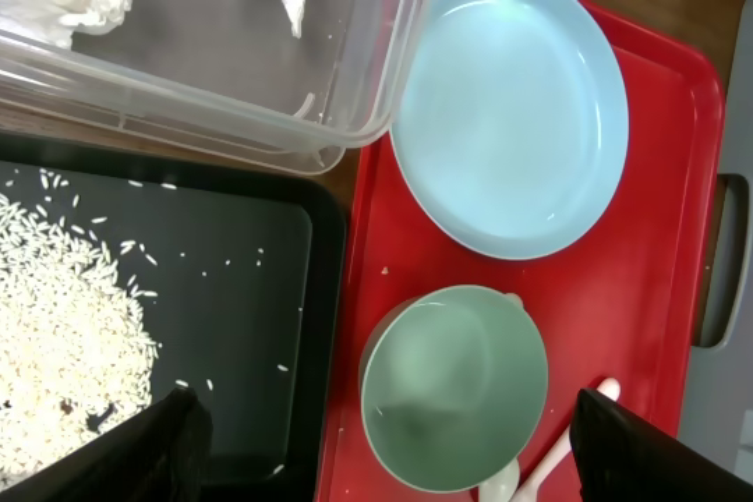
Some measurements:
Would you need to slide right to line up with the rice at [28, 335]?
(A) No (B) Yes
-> A
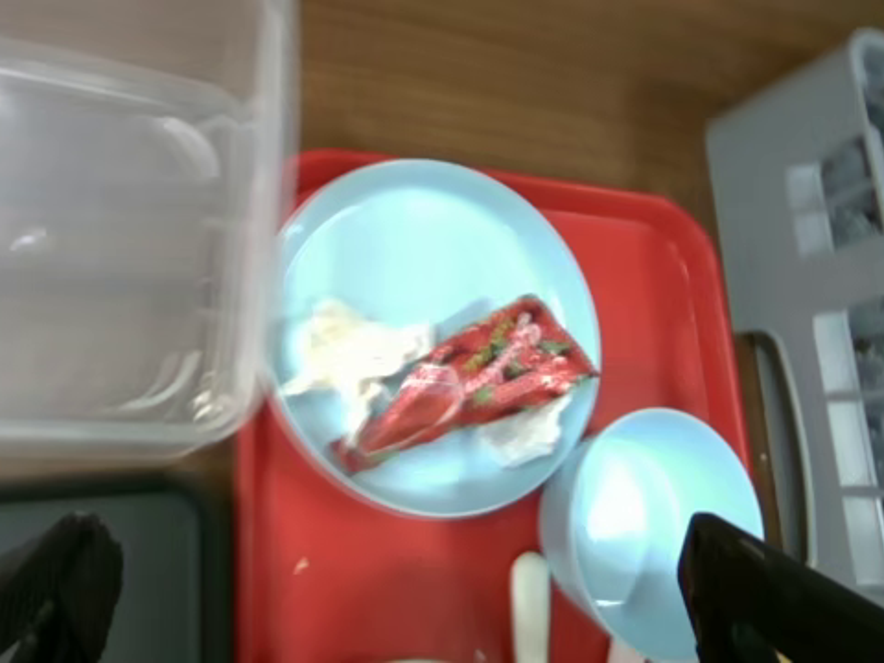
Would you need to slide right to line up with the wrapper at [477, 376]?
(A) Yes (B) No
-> A
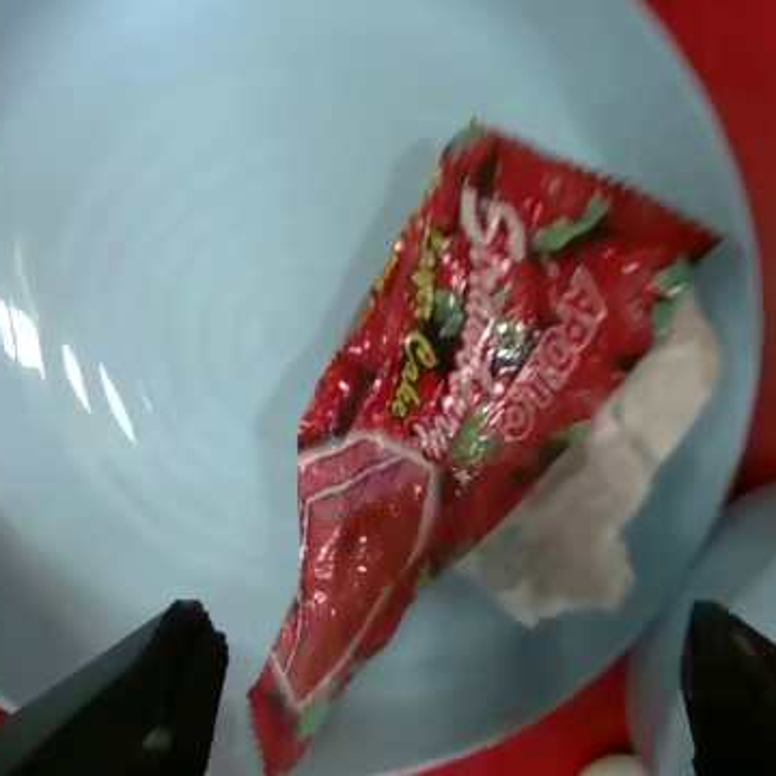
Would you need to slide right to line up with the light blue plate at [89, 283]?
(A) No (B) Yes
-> A
